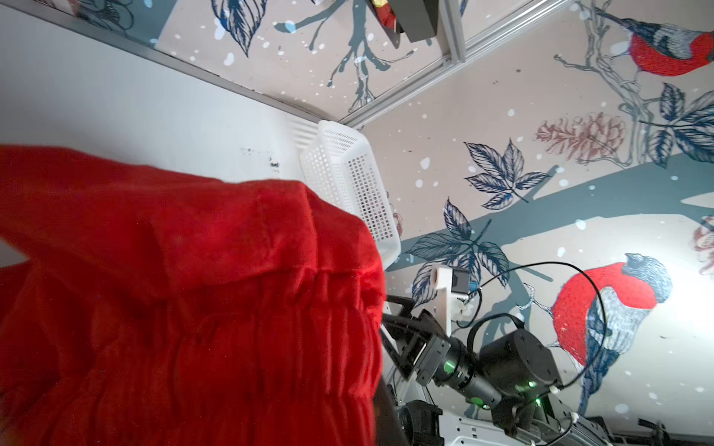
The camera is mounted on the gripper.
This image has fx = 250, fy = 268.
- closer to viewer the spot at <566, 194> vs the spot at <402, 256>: the spot at <566, 194>
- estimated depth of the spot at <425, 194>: 79.7 centimeters
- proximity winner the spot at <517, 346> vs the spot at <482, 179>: the spot at <517, 346>
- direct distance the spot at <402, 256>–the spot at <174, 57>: 74.3 centimeters
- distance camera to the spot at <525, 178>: 66.4 centimeters
